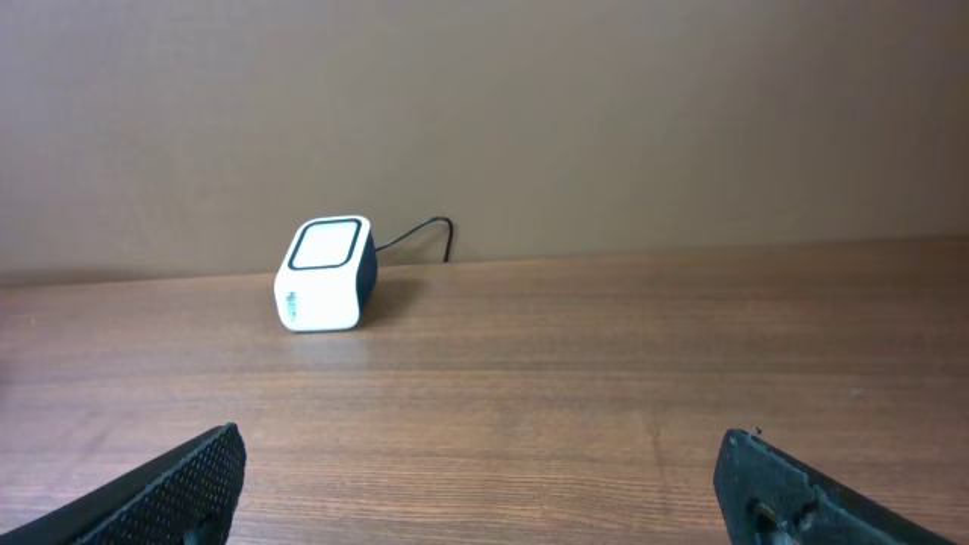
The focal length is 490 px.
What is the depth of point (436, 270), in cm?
62.1
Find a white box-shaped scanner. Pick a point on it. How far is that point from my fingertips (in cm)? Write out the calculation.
Where the fingertips would meet: pixel (479, 451), depth ≈ 9.5 cm
White box-shaped scanner: pixel (327, 270), depth ≈ 50.4 cm
Forward = object depth - fingertip depth = 50.4 - 9.5 = 40.9 cm
Right of the fingertips ≈ -15.6 cm
Down from the fingertips ≈ -3.5 cm
Straight-line distance = √(forward² + right² + down²) = √(40.9² + (-15.6)² + (-3.5)²) = 43.9 cm
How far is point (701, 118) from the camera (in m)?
0.534
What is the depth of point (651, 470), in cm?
31.0
